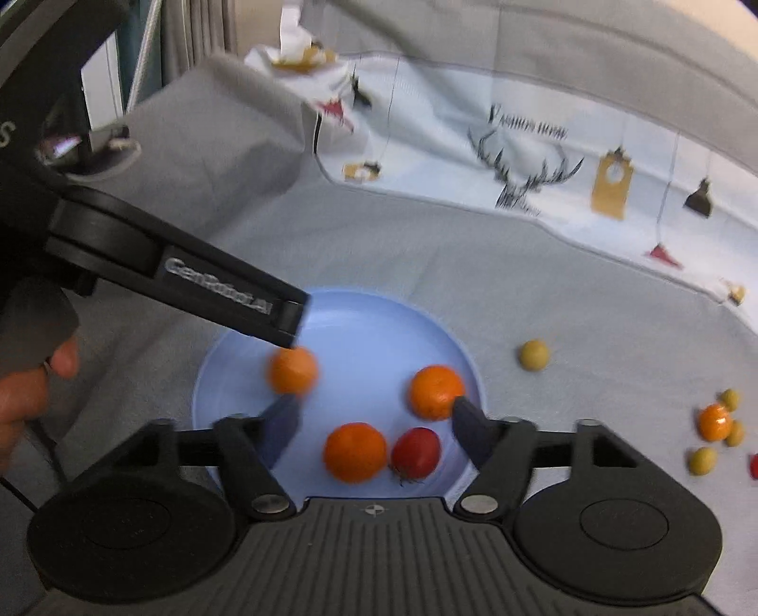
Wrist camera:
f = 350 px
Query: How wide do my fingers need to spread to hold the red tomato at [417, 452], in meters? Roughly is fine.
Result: 0.03
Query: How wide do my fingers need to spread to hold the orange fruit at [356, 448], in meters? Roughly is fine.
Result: 0.04
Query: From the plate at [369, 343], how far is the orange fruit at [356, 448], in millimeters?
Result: 102
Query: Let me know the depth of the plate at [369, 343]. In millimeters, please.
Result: 278
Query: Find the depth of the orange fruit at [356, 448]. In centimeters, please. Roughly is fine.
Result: 19
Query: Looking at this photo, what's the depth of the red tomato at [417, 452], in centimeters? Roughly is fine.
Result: 20
